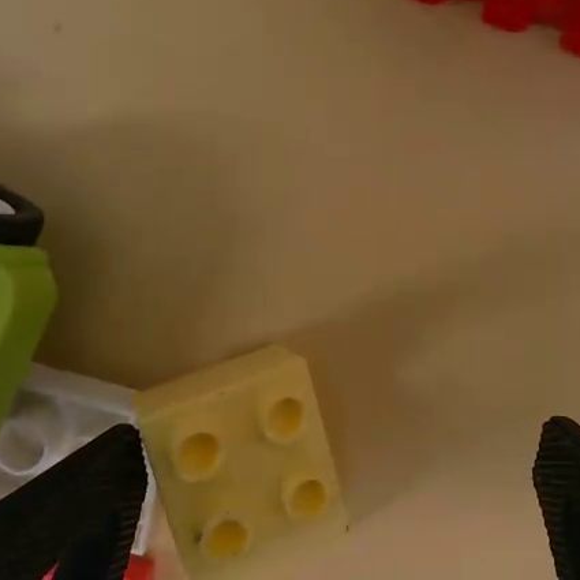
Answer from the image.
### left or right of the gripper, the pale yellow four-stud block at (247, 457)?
Going by the photo, left.

